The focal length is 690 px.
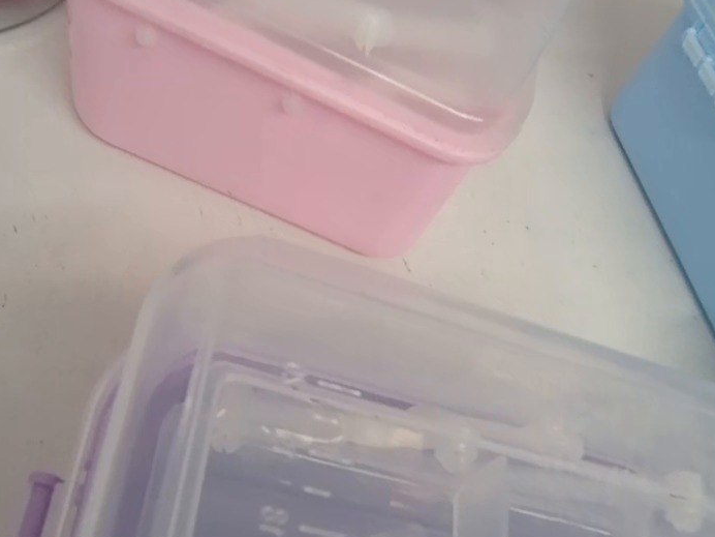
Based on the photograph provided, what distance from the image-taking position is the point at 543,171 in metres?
0.37

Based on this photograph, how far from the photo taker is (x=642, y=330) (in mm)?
335

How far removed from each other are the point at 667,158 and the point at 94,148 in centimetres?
28.0

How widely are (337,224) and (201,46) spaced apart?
0.271 feet

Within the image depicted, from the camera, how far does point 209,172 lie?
10.51 inches

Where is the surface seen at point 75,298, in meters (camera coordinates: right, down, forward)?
(-0.096, 0.011, 0.231)

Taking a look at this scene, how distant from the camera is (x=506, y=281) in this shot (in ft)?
1.04

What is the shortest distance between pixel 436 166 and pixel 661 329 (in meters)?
0.16

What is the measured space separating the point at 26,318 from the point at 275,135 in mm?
102

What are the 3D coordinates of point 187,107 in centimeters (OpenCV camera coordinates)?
(-5.9, -5.0, 24.3)

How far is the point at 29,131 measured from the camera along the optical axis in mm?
259

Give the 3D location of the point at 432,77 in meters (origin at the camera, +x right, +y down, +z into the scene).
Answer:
(0.022, -0.053, 0.223)

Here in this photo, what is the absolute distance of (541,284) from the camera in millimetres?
324

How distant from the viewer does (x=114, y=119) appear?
25.6 cm

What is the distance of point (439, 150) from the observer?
0.23 metres

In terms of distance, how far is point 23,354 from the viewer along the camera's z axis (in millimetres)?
213
